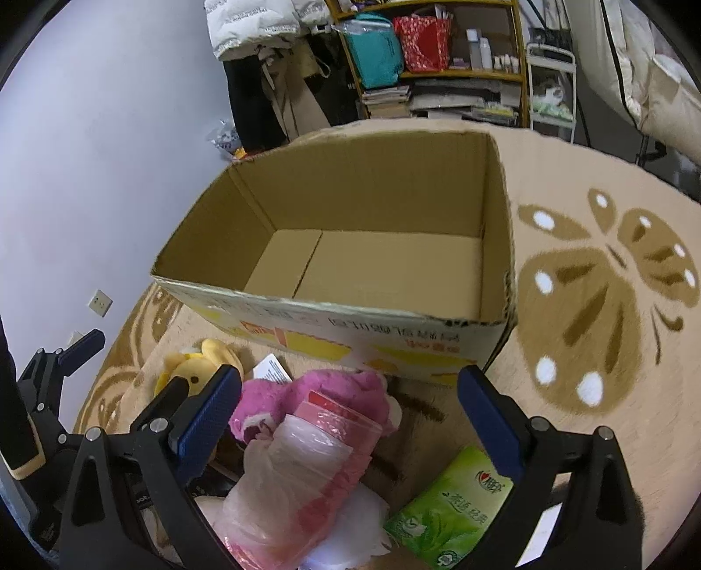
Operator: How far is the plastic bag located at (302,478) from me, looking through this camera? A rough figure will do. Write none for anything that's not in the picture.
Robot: 102 mm
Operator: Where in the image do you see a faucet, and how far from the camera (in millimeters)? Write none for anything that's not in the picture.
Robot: none
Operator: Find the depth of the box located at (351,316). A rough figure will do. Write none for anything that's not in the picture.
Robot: 107 mm
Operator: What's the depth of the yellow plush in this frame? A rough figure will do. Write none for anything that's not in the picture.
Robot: 185 mm
